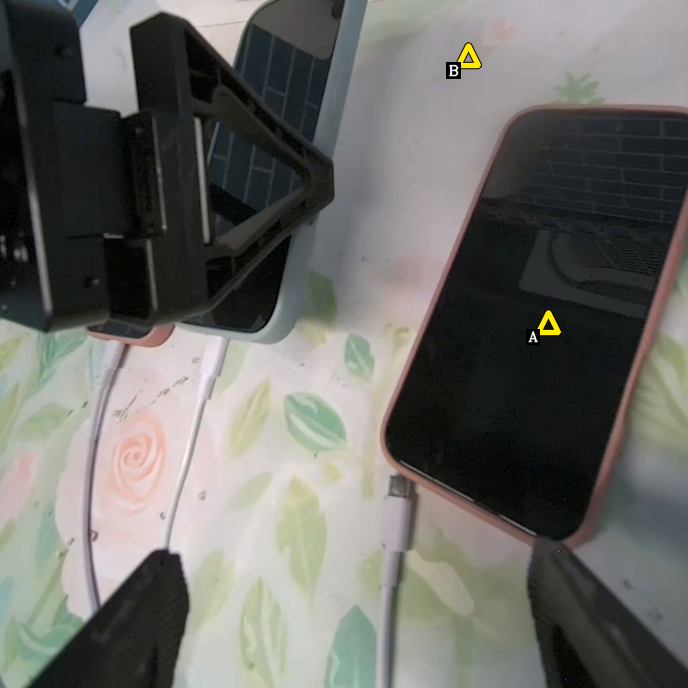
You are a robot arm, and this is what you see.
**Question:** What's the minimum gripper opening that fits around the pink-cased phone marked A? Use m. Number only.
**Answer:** 0.072

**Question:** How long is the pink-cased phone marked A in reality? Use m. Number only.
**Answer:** 0.150

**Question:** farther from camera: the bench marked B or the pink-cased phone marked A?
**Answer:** bench

